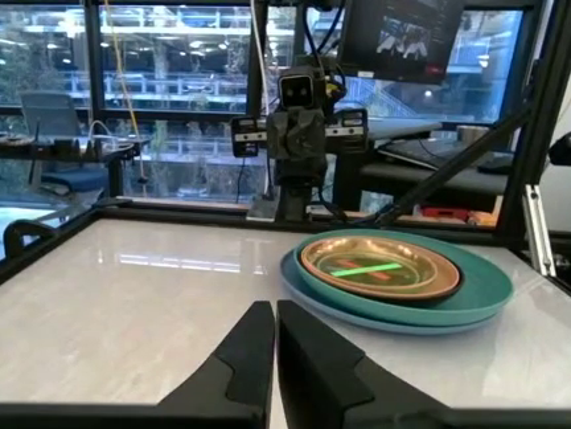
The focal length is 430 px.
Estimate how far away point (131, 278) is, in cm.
55.2
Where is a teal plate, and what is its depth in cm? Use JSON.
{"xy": [352, 318], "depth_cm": 44.2}
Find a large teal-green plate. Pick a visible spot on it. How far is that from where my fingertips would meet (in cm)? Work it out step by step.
Where the fingertips would meet: pixel (270, 317), depth ≈ 11.0 cm
Large teal-green plate: pixel (481, 298), depth ≈ 46.5 cm
Forward = object depth - fingertip depth = 46.5 - 11.0 = 35.5 cm
Right of the fingertips ≈ 26.4 cm
Down from the fingertips ≈ 4.2 cm
Total distance = √(forward² + right² + down²) = √(35.5² + 26.4² + 4.2²) = 44.4 cm
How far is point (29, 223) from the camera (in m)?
0.655
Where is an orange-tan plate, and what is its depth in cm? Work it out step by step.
Position in the image: (383, 269)
Opposite edges: (302, 256), (459, 280)
Span in pixels = √((459 - 302)² + (280 - 256)²) = 159 px
Physical span ≈ 17.8 cm
Depth = focal length × physical span / span in pixels = 430 × 17.8 / 159 = 48.1 cm
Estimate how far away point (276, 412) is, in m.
0.334
